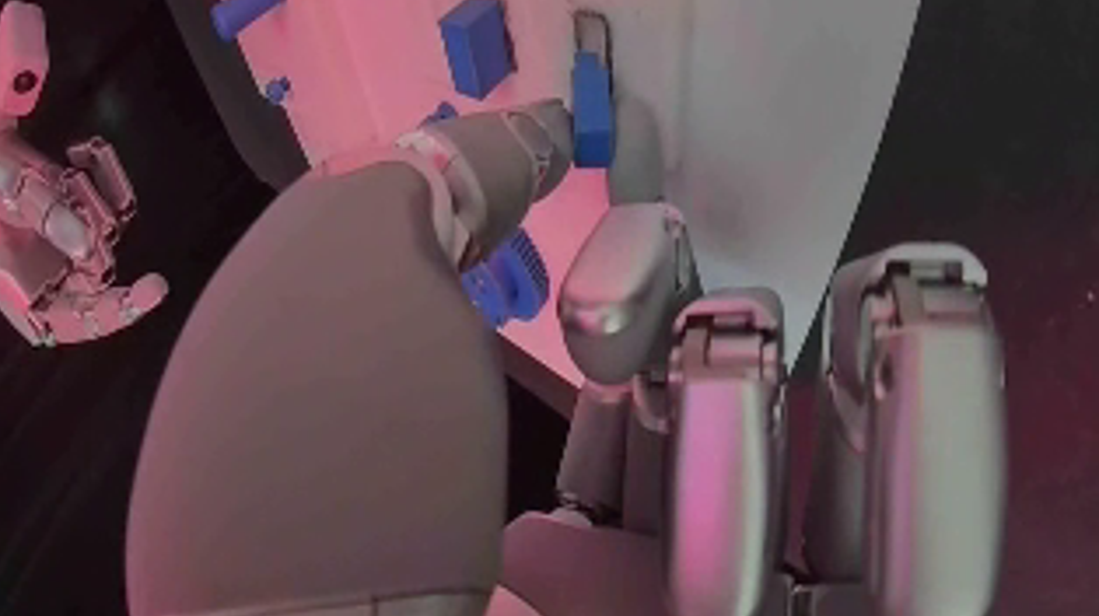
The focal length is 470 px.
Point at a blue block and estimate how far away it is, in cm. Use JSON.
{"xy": [477, 33], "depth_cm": 12.8}
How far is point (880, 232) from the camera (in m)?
0.110
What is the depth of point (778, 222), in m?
0.125
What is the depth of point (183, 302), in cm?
80.6
